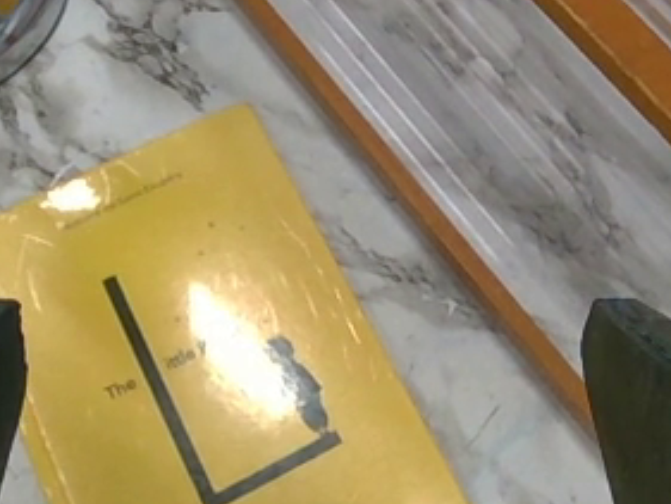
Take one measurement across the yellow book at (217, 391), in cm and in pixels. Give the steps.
Physical size ≈ 14.7 cm
Edge pixels: (41, 480), (366, 318)
Size in pixels = sqrt((366 - 41)^2 + (480 - 318)^2) = 363 px
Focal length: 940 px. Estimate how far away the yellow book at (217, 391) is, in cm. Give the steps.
Distance = focal length * physical size / size in pixels = 940 * 14.7 / 363 = 38.1 cm
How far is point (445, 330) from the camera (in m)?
0.412
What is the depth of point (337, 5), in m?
0.476
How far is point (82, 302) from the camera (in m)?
0.402
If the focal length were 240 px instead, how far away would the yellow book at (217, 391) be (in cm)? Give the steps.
Distance = focal length * physical size / size in pixels = 240 * 14.7 / 363 = 9.7 cm
